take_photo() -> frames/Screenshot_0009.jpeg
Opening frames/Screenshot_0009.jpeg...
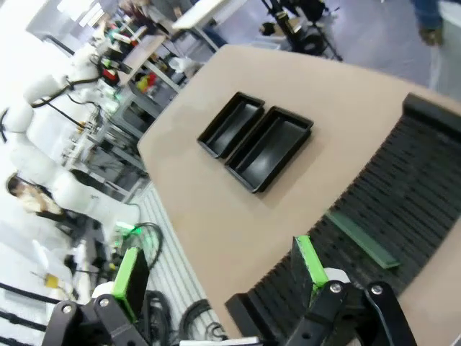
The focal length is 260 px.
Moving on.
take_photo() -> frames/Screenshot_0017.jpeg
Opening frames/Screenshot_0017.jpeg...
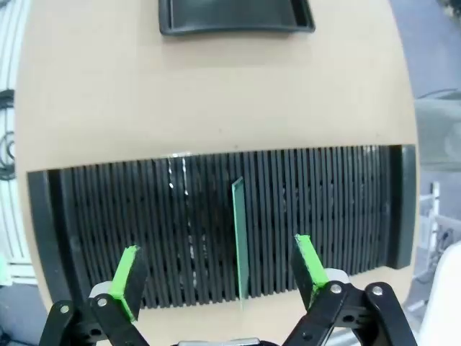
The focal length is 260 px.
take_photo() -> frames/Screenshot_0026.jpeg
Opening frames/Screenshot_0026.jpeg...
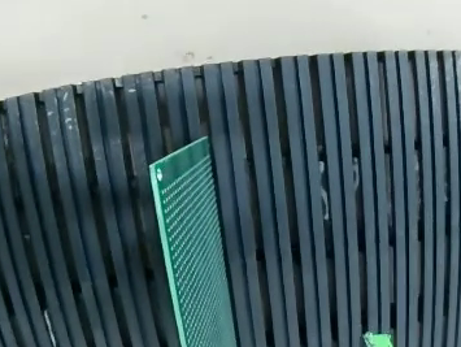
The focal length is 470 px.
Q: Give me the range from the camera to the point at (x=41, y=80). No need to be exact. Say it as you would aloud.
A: One hundred ninety-three millimetres.
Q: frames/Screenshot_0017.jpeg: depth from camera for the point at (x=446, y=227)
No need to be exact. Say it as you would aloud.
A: One thousand four hundred five millimetres.
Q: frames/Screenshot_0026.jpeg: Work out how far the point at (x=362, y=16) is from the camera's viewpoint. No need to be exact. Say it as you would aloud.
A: Two hundred thirteen millimetres.
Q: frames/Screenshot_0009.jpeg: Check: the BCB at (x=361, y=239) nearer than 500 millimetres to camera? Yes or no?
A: Yes.
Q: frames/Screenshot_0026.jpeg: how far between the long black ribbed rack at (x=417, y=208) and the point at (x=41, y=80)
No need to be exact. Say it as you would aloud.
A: One hundred eighty-one millimetres.
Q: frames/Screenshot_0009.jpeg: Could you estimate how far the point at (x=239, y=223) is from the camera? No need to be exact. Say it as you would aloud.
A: Five hundred thirty-six millimetres.
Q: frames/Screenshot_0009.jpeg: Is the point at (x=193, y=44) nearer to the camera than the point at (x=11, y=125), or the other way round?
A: The point at (x=11, y=125).
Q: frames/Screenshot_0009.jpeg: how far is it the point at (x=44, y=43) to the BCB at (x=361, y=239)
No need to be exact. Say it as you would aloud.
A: Four thousand five hundred ninety-three millimetres.
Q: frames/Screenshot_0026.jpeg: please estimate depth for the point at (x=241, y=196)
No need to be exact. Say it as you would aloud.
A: One hundred ninety-two millimetres.
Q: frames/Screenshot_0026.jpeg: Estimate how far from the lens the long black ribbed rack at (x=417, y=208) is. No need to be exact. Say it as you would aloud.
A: Two hundred nine millimetres.
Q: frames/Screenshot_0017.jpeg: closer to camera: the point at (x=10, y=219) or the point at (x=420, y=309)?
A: The point at (x=10, y=219).
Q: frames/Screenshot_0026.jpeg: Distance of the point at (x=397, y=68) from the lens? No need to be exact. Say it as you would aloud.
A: One hundred ninety-eight millimetres.
